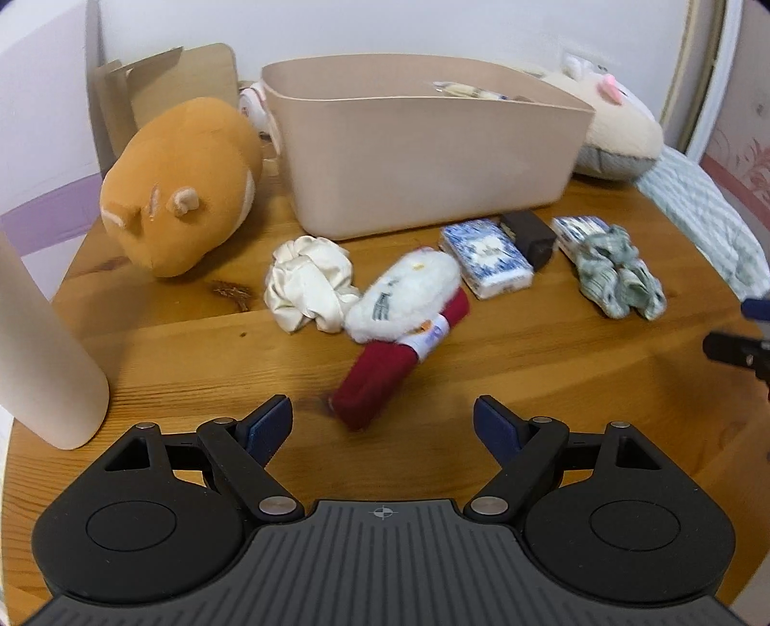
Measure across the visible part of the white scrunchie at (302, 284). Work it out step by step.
Physical span ≈ 5.4 cm
Opposite edges: (265, 284), (352, 284)
Span in the image = 352 - 265 = 87 px
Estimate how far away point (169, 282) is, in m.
0.24
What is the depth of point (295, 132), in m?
0.20
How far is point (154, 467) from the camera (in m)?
0.07
